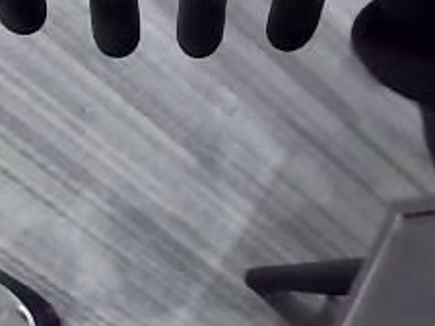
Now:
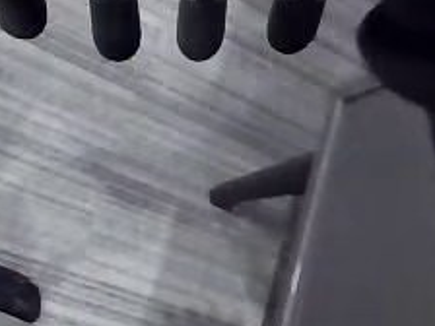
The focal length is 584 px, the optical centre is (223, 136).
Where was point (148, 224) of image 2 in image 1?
[181, 288]
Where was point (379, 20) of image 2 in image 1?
on the gripper
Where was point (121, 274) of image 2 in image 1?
out of view
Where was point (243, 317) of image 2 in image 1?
out of view
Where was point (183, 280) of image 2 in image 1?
out of view
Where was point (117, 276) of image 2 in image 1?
out of view
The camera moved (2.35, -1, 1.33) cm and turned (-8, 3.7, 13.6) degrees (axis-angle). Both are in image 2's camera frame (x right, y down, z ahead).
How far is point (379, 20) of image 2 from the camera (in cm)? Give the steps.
Match in image 1: it moves with the camera, so can't triangulate
Depth ≈ 6.7 cm
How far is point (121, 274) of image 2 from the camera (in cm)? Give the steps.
Match in image 1: out of view, so can't triangulate
Depth ≈ 66.1 cm
